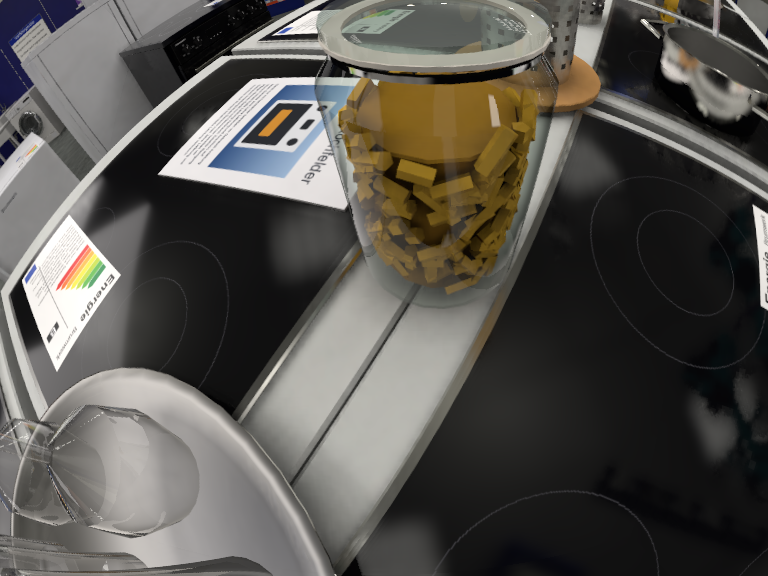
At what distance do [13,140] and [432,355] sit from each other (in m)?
6.507

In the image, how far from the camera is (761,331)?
17.9 centimetres

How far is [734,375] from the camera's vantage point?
0.172m

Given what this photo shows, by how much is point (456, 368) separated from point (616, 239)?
0.533ft

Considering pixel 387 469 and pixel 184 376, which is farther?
pixel 184 376

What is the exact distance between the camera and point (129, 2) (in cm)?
124.7

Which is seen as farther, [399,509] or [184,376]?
[184,376]

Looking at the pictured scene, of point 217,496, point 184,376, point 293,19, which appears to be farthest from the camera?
point 293,19

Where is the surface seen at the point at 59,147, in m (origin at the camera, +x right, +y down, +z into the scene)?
(-4.120, -1.784, 3.096)

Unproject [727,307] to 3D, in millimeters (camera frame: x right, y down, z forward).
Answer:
(269, 15, 197)

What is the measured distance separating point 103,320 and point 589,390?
41.6cm

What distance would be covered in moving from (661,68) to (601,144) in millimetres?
208

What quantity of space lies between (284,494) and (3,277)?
5.508 feet

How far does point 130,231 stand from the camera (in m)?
0.344

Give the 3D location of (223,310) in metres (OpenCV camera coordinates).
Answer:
(-0.126, 0.018, 0.267)

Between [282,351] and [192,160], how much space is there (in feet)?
0.951

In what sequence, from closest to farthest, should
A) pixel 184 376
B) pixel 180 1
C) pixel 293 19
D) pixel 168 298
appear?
pixel 184 376
pixel 168 298
pixel 293 19
pixel 180 1

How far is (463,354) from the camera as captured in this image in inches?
8.93

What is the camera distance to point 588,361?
204 millimetres

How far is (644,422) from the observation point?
0.581 feet

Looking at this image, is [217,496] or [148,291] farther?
[148,291]

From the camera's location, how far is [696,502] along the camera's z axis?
0.464 ft

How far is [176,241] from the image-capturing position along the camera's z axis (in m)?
0.318
